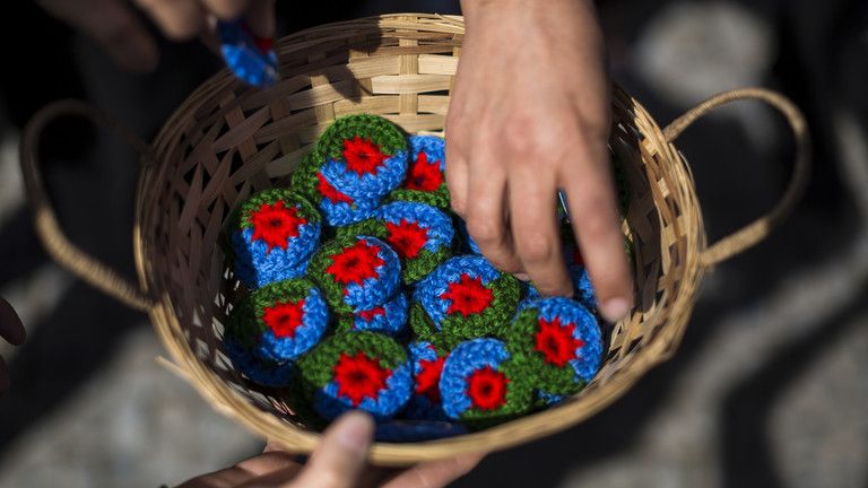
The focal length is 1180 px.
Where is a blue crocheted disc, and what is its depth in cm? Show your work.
Position in the image: (358, 375)
Opposite edges: (302, 374), (411, 376)
Span in the image = sqrt((411 - 302)^2 + (376 - 374)^2) = 109 px
Physical span ≈ 4.8 cm
Distance from the camera = focal length * physical span / span in the image = 1180 * 4.8 / 109 = 52.0 cm
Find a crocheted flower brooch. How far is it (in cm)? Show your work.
Position in the image: (410, 235)
Opposite edges: (341, 227), (451, 252)
Span in the image = sqrt((451 - 341)^2 + (252 - 227)^2) = 113 px
Physical span ≈ 5.4 cm
Distance from the camera = focal length * physical span / span in the image = 1180 * 5.4 / 113 = 56.4 cm
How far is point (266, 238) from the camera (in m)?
0.543
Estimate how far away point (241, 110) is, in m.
0.544
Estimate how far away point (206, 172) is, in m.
0.544
